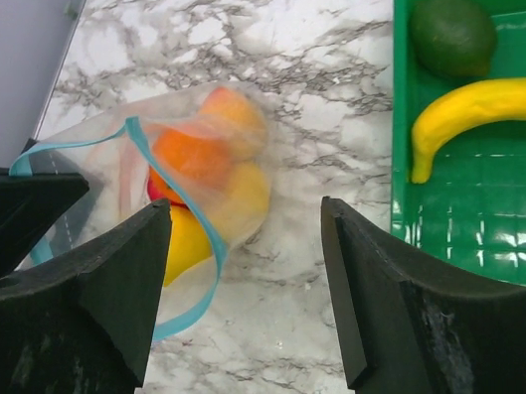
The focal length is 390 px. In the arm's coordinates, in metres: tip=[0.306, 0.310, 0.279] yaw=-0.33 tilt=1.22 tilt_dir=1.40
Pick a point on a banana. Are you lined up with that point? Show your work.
Banana: at (493, 108)
Going straight down, the gripper lands at: (366, 255)
Offset right in the image ≈ 0.120 m
Offset up in the image ≈ 0.100 m
Image right, in the arm's axes = (cos(yaw), sin(yaw)) = (cos(-0.33), sin(-0.33)) = (0.946, -0.324)
Image up, in the arm's axes = (-sin(yaw), cos(yaw)) = (0.324, 0.946)
Move = offset right * image right + offset up * image up = 0.120 * (0.946, -0.324) + 0.100 * (0.324, 0.946) = (0.146, 0.056) m
New position = tip + move = (0.306, 0.310) + (0.146, 0.056) = (0.452, 0.366) m
Length of the move = sqrt(0.146^2 + 0.056^2) = 0.156 m
Lined up (within 0.02 m)? 0.156 >= 0.02, so no
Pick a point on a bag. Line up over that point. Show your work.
Bag: at (191, 156)
Going straight down, the gripper lands at: (366, 255)
Offset right in the image ≈ -0.115 m
Offset up in the image ≈ 0.077 m
Image right, in the arm's axes = (cos(yaw), sin(yaw)) = (cos(-0.33), sin(-0.33)) = (0.946, -0.324)
Image up, in the arm's axes = (-sin(yaw), cos(yaw)) = (0.324, 0.946)
Move = offset right * image right + offset up * image up = -0.115 * (0.946, -0.324) + 0.077 * (0.324, 0.946) = (-0.084, 0.110) m
New position = tip + move = (0.306, 0.310) + (-0.084, 0.110) = (0.222, 0.420) m
Length of the move = sqrt((-0.084)^2 + 0.110^2) = 0.138 m
Already lined up (within 0.02 m)? 0.138 >= 0.02, so no
